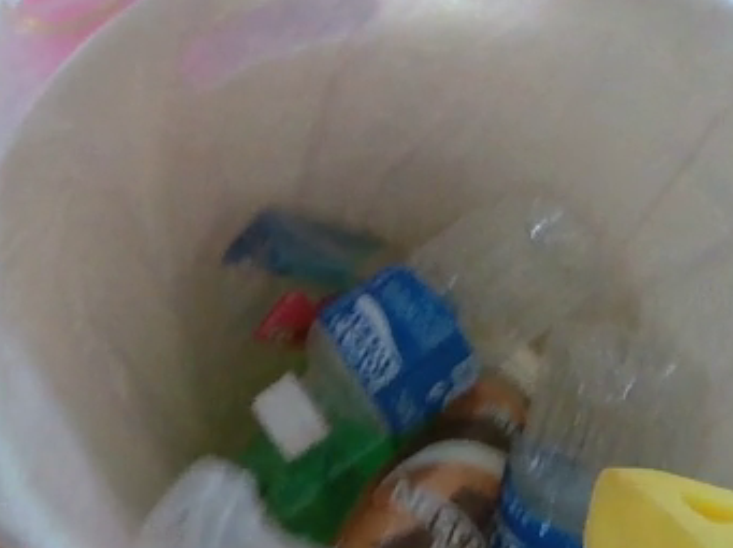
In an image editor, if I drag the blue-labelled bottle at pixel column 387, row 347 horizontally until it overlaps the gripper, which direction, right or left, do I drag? left
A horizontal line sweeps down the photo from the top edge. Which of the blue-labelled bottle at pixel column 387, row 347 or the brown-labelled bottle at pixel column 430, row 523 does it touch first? the blue-labelled bottle
